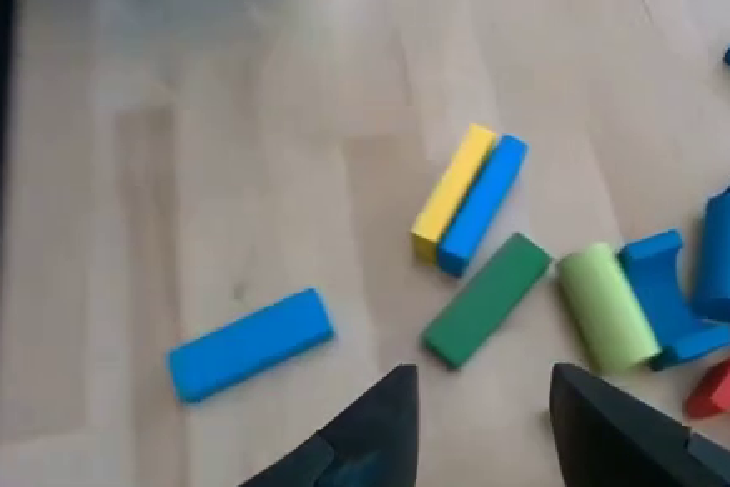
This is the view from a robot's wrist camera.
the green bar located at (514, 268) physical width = 2.4 centimeters
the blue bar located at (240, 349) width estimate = 2.6 centimeters
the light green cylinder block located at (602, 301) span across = 2.9 centimeters
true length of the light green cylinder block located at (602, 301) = 5.8 centimeters
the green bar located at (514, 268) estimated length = 7.5 centimeters
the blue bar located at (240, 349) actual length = 7.5 centimeters
